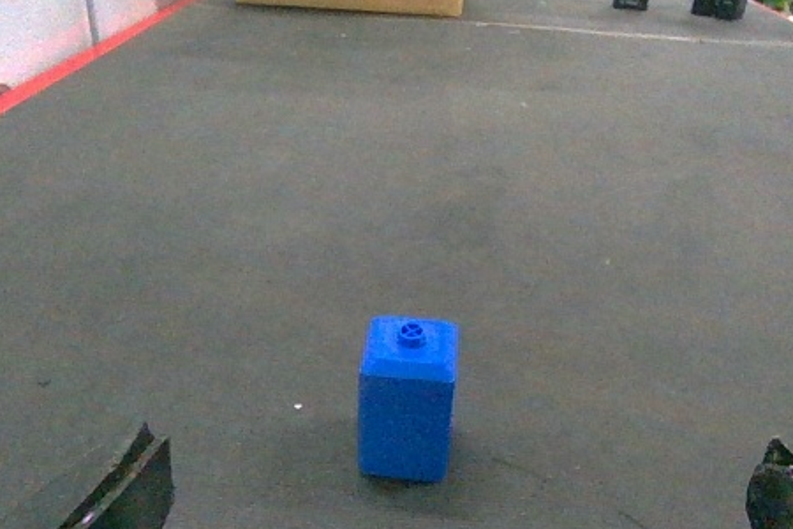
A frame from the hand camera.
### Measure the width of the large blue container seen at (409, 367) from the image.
~4 centimetres.

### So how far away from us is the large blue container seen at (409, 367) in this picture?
~33 centimetres.

